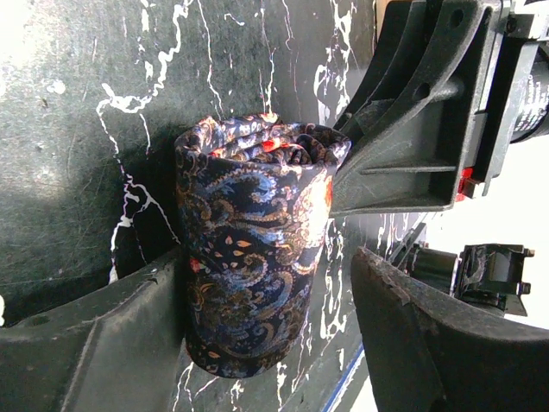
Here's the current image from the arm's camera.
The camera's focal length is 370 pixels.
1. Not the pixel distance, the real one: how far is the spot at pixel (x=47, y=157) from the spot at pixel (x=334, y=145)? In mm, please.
I'd say 89 mm.
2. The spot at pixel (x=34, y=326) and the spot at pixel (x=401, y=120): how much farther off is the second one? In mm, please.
95 mm.
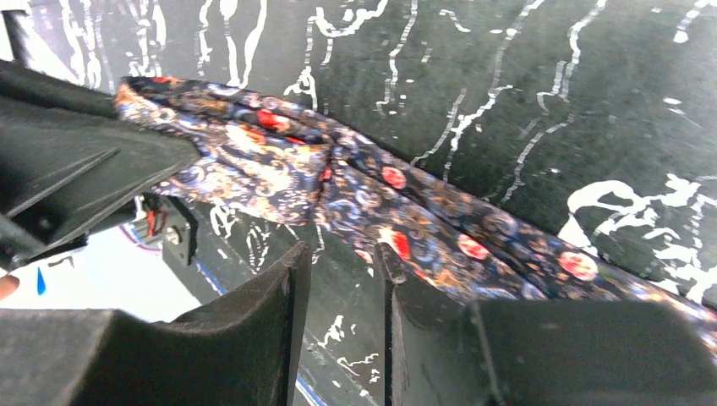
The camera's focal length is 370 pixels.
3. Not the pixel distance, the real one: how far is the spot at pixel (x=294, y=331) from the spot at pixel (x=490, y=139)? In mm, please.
I'd say 104 mm.
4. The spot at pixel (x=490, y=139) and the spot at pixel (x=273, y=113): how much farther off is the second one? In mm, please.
42 mm.
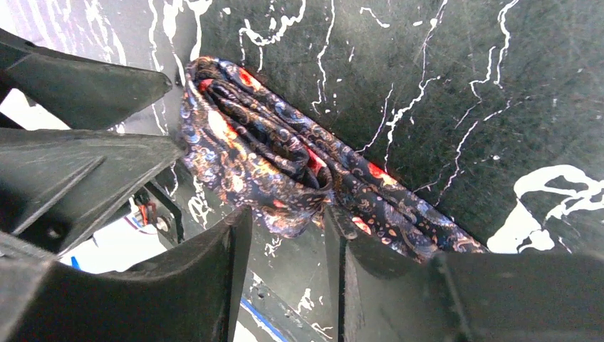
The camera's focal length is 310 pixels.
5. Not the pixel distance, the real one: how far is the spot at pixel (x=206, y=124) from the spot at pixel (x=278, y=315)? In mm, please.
I'd say 212 mm.
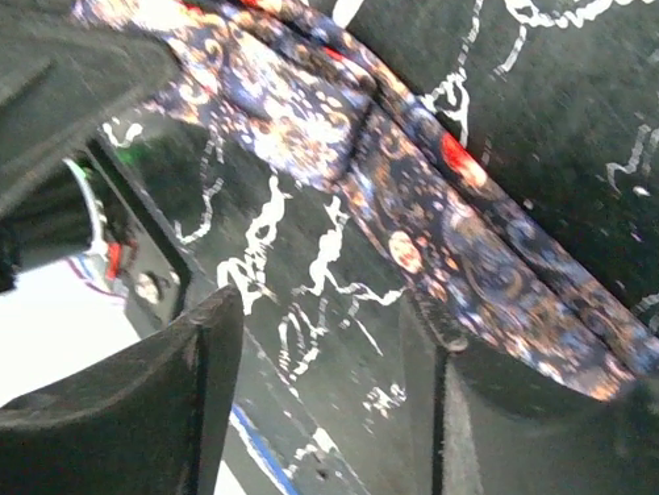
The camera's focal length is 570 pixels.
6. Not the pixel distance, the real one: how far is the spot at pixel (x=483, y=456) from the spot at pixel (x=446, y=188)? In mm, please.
I'd say 106 mm.
